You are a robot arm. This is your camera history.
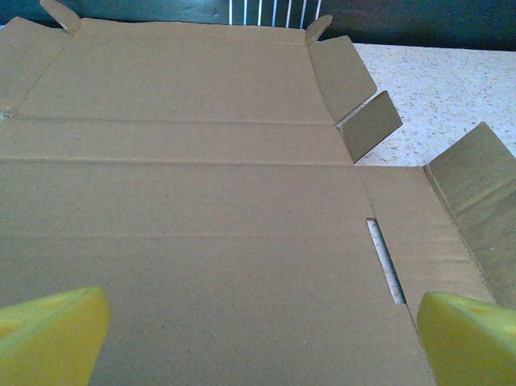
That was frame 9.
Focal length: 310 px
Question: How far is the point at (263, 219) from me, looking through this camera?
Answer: About 205 millimetres.

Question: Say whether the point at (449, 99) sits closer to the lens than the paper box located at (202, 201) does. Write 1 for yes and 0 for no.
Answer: 0

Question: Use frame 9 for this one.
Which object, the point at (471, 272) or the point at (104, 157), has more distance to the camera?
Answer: The point at (104, 157).

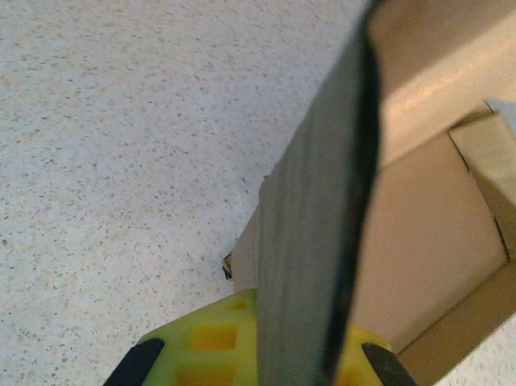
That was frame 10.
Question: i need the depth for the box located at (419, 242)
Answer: About 307 millimetres.

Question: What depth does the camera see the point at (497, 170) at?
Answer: About 309 millimetres.

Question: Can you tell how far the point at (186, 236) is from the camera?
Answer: About 287 millimetres.

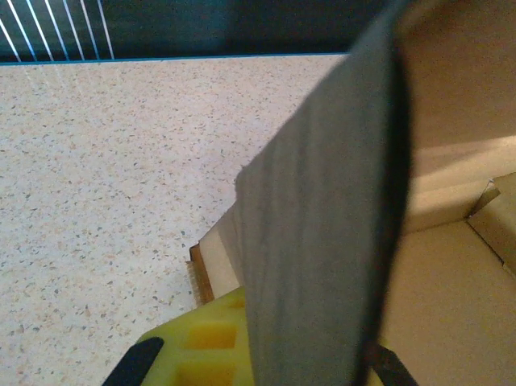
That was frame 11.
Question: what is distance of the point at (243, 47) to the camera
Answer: About 464 millimetres.

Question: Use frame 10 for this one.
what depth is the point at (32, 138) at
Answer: About 284 millimetres.

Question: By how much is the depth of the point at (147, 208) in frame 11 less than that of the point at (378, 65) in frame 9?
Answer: 89 millimetres.

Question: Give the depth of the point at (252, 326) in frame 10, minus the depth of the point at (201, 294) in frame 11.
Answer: -159 millimetres.

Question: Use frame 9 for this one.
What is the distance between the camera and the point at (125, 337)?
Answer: About 152 millimetres.

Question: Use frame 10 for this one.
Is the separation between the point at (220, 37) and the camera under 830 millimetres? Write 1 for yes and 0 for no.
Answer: 1

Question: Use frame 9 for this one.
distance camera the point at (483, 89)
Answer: About 345 millimetres.

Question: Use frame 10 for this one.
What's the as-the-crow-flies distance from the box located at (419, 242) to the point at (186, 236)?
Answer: About 225 millimetres.

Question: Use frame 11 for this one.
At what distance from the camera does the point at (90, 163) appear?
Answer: About 298 millimetres.

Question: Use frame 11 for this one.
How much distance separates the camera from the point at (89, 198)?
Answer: About 274 millimetres.

